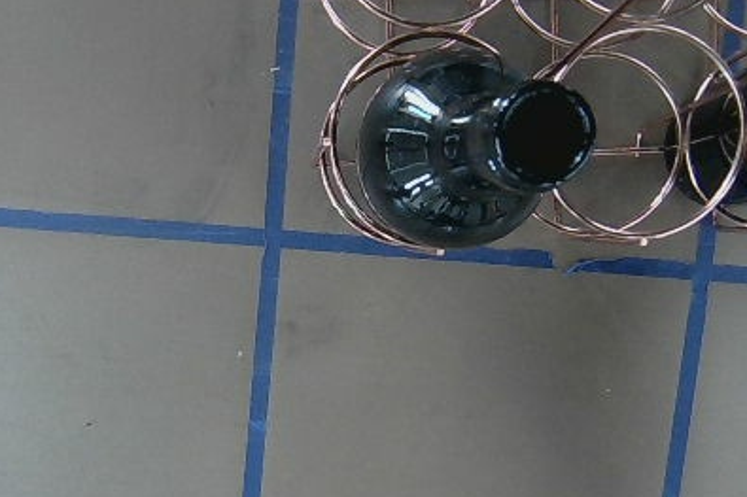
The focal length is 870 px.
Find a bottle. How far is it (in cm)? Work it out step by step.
Position in the image: (452, 159)
Edges: (430, 244), (504, 68)
Size in pixels = sqrt((504 - 430)**2 + (244 - 68)**2) = 191 px
Real size ~ 6.6 cm
Distance from the camera = focal length * real size / size in pixels = 870 * 6.6 / 191 = 30.1 cm
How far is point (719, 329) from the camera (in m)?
0.485
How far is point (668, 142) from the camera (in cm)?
46.3
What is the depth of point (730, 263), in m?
0.481
